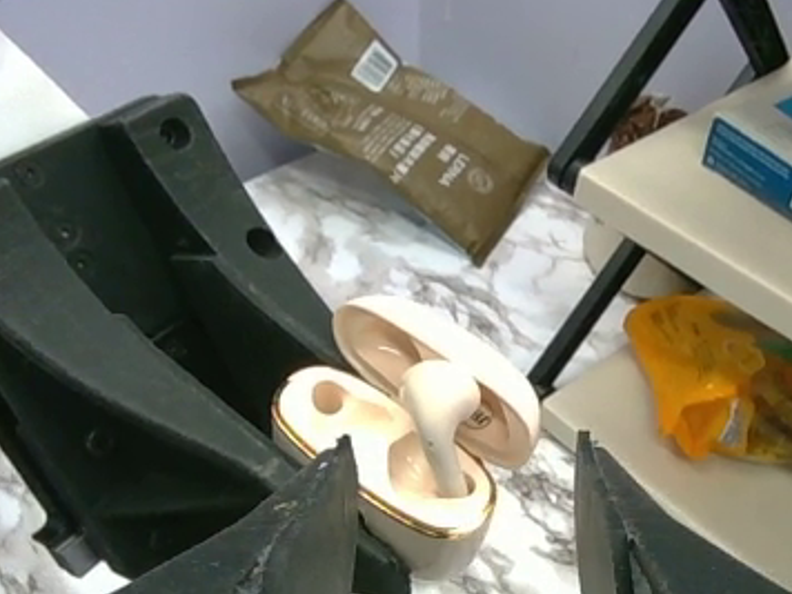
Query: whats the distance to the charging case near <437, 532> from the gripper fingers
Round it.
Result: 3 cm
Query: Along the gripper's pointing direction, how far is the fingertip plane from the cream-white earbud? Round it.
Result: 2 cm
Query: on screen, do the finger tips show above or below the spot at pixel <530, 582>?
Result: above
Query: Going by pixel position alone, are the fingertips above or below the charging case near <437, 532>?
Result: above
